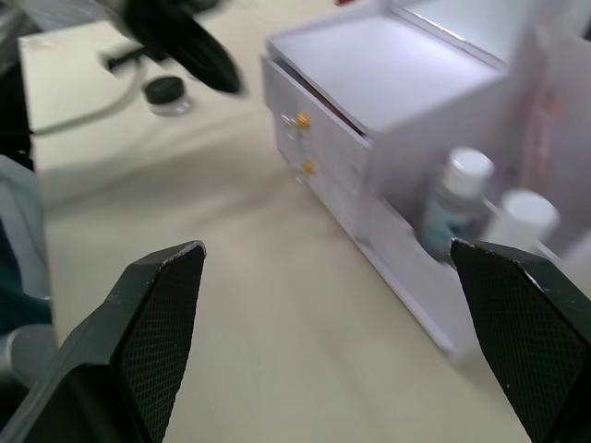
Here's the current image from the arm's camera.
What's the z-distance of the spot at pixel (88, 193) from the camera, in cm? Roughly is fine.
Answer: About 37cm
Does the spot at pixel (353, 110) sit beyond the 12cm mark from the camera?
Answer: Yes
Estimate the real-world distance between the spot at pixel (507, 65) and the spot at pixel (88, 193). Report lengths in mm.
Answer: About 389mm
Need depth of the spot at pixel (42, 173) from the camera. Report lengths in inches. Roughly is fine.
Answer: About 15in
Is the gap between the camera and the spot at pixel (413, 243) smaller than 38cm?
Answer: Yes
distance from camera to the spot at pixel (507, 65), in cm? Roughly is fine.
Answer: About 25cm
